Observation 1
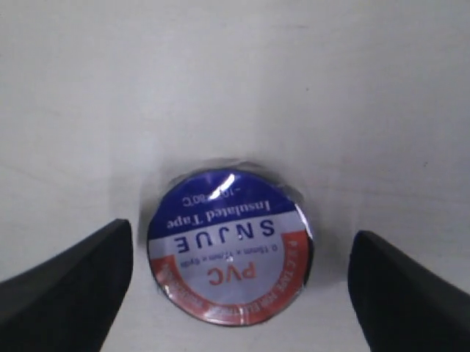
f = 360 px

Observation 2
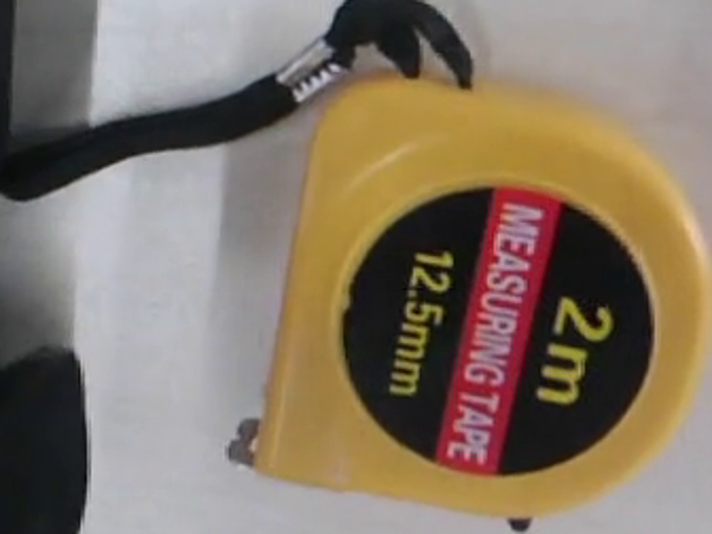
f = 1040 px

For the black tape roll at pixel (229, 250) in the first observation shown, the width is 5.0 cm.
